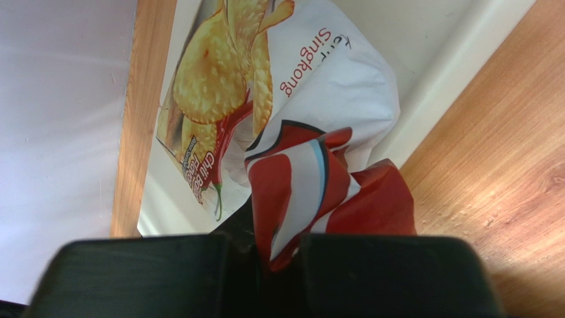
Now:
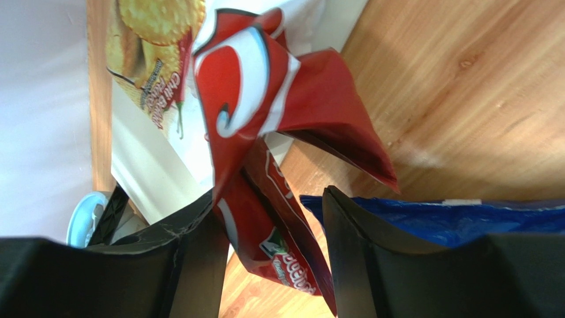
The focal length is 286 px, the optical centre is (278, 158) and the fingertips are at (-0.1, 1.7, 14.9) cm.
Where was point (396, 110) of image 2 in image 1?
[474, 212]
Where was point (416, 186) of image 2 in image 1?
[498, 293]
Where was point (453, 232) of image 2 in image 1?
out of view
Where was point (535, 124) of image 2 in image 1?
out of view
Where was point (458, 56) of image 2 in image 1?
[549, 172]
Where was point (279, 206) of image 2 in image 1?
out of view
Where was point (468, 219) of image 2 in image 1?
out of view
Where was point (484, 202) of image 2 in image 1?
out of view
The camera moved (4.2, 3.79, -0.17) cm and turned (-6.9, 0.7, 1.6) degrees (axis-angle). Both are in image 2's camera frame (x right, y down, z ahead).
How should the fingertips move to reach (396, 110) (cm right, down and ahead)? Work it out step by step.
Same point in image 1: (474, 212)
Lens distortion: small
With the camera's turn undone = (474, 212) rotated by (6.9, -0.7, -1.6) degrees = (467, 171)
Disparity in x = 467 - 396 = 71 px
Pixels from centre = 467 - 278 = 189 px
Depth = (focal length * move right - pixels from centre * move ahead) / disparity = (286 * 4.2 - 189 * (-0.17)) / 71 = (1201.2 - (-32.13)) / 71 = 1233.33 / 71 = 17.4 cm
Right of the camera = (x - centre x) * depth / focal length = (396 - 278) * 17.4 / 286 = 7.2 cm
Down from the camera = (y - centre y) * depth / focal length = (110 - 158) * 17.4 / 286 = -2.9 cm
Offset = (right, down, depth) - fingertips = (7.2, -2.9, 17.4) - (-0.1, 1.7, 14.9) = (7.3, -4.6, 2.5) cm
Between the fingers? no
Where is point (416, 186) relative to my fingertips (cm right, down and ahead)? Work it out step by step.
Same point in image 1: (498, 293)
Lens distortion: small
With the camera's turn undone = (498, 293) rotated by (6.9, -0.7, -1.6) degrees = (486, 246)
Disparity in x = 486 - 416 = 70 px
Pixels from centre = 486 - 278 = 208 px
Depth = (focal length * move right - pixels from centre * move ahead) / disparity = (286 * 4.2 - 208 * (-0.17)) / 70 = (1201.2 - (-35.36)) / 70 = 1236.56 / 70 = 17.7 cm
Right of the camera = (x - centre x) * depth / focal length = (416 - 278) * 17.7 / 286 = 8.5 cm
Down from the camera = (y - centre y) * depth / focal length = (186 - 158) * 17.7 / 286 = 1.7 cm
Offset = (right, down, depth) - fingertips = (8.5, 1.7, 17.7) - (-0.1, 1.7, 14.9) = (8.6, 0.0, 2.8) cm
Between the fingers? no
